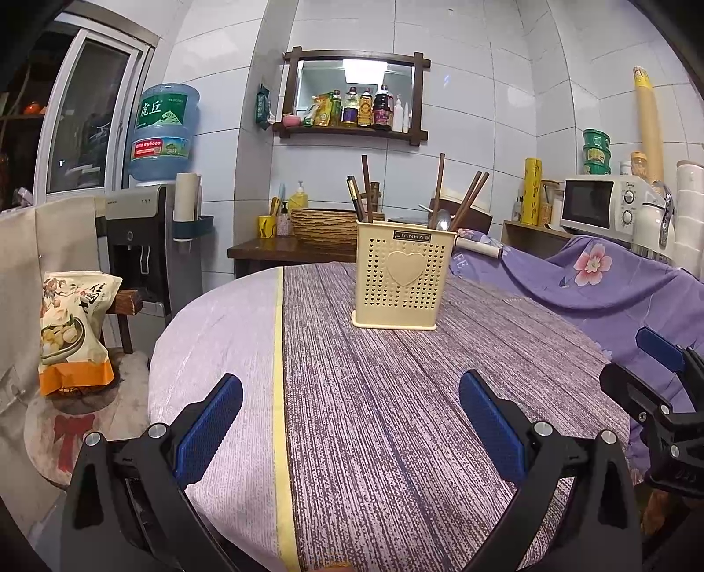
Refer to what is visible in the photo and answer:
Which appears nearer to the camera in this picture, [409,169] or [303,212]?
[303,212]

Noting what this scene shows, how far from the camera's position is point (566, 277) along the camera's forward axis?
2.361 feet

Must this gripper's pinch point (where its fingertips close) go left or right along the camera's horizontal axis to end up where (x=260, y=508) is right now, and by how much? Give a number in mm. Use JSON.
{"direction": "left", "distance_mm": 60}

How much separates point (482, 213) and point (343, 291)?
87.9cm

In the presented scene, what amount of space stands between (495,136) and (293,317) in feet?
4.82

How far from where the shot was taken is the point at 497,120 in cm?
111.2

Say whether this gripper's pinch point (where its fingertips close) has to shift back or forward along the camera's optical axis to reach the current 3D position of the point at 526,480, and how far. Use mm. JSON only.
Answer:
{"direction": "back", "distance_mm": 86}

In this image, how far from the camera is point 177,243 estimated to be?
2.634 feet

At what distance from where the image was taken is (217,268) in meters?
1.03

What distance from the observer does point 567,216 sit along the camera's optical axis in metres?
0.86

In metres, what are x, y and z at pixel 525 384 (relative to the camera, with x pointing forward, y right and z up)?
(0.271, 0.214, -0.109)

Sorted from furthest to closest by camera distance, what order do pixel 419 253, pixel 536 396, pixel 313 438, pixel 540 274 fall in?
1. pixel 540 274
2. pixel 419 253
3. pixel 536 396
4. pixel 313 438

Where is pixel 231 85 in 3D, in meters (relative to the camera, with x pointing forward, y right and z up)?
(0.771, -0.491, 0.861)

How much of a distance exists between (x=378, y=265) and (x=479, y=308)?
0.915ft

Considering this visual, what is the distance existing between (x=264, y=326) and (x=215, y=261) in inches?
31.55

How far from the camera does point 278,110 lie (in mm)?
1142

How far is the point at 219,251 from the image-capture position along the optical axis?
101.1cm

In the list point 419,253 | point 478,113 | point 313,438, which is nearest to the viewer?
point 313,438

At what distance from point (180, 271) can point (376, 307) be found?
832mm

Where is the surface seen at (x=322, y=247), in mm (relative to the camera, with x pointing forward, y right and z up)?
(993, -110, 183)

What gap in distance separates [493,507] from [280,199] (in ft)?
4.53

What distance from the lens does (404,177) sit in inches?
49.74

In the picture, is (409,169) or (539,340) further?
(409,169)

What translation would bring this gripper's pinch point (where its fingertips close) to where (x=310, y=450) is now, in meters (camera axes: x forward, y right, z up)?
(0.057, -0.032, -0.087)

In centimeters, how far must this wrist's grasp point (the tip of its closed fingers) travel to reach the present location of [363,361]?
19.5

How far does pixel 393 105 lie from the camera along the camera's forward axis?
41.86 inches

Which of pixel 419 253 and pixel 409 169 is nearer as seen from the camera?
pixel 419 253
